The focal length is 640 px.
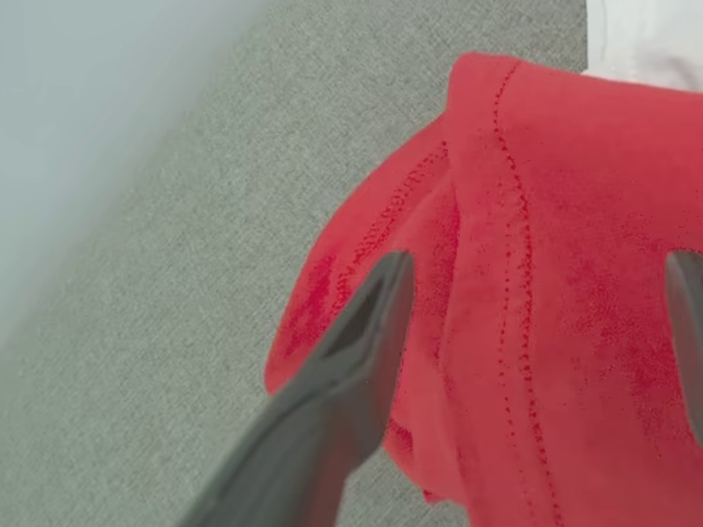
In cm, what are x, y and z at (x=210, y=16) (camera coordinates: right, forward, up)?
(-8.2, 39.9, 14.6)

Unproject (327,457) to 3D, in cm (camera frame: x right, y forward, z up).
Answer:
(-0.2, 8.0, -2.2)

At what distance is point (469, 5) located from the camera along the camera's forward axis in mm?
212

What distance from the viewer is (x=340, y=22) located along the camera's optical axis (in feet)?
0.83

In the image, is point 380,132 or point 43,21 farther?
point 43,21

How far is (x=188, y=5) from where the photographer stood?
0.39 m

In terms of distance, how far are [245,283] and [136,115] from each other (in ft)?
0.72

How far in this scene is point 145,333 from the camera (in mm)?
297

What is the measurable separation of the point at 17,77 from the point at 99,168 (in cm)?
8.0

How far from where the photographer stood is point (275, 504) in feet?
0.24

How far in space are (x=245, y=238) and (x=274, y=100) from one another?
2.24 inches

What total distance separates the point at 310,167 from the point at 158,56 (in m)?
0.20

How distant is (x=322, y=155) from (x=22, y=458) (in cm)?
21.1

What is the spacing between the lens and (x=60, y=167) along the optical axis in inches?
17.42

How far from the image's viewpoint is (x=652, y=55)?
167mm

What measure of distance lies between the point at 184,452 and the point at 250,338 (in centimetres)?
4.9

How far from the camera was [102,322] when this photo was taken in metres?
0.32

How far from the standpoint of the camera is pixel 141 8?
381 mm

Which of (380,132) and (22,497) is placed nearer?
(380,132)

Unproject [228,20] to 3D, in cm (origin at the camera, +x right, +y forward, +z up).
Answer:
(-7.3, 40.6, 14.7)
